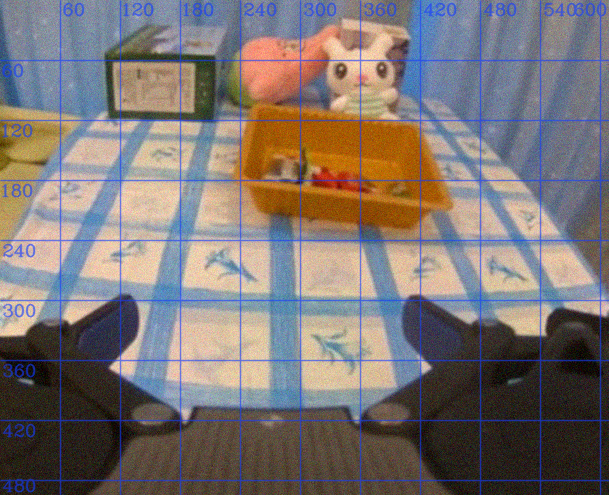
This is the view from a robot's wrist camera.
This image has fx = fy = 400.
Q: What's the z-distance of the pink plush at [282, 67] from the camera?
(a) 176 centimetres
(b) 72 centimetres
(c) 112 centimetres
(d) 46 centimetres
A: (b) 72 centimetres
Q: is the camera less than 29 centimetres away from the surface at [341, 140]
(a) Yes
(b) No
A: (b) No
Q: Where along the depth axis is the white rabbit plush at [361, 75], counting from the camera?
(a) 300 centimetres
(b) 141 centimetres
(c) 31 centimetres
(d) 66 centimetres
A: (d) 66 centimetres
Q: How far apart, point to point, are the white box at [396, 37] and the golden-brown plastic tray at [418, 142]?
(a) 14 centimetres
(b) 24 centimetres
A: (b) 24 centimetres
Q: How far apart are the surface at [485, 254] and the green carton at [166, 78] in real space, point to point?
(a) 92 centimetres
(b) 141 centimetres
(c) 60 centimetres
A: (c) 60 centimetres
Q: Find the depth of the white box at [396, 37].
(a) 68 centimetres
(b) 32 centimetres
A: (a) 68 centimetres
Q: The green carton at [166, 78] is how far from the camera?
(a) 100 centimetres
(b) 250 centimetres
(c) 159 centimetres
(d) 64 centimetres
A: (d) 64 centimetres
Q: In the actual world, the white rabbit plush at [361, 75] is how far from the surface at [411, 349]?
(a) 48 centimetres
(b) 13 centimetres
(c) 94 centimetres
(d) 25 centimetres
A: (a) 48 centimetres
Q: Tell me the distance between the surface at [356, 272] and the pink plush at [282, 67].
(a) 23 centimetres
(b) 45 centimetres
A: (b) 45 centimetres
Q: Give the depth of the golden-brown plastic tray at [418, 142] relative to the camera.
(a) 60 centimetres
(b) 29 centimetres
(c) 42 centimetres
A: (a) 60 centimetres
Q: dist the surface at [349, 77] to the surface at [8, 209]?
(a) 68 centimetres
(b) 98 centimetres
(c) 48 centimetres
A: (b) 98 centimetres
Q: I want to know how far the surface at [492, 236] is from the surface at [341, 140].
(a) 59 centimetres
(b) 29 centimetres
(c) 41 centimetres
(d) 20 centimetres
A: (b) 29 centimetres
